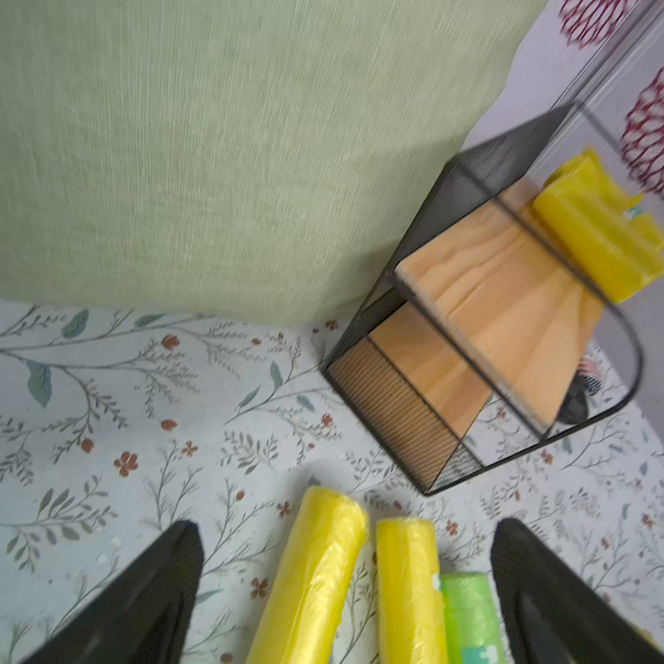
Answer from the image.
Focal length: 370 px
Input: How far is the green roll @ column 472, row 621 from me, looking through this camera?
Output: It's about 29.4 centimeters away.
Input: How far is the yellow roll @ column 328, row 535 from me, looking through this camera?
Output: It's about 28.1 centimeters away.
Input: How much left-right adjustment before the fingers are lined up with the yellow roll @ column 328, row 535?
Output: Probably 2.1 centimeters to the left.
Input: What left-right and up-down translation of the end effector aligns it with the green roll @ column 472, row 621, leaving depth alone?
Output: Approximately 9.3 centimeters to the right and 23.9 centimeters down.
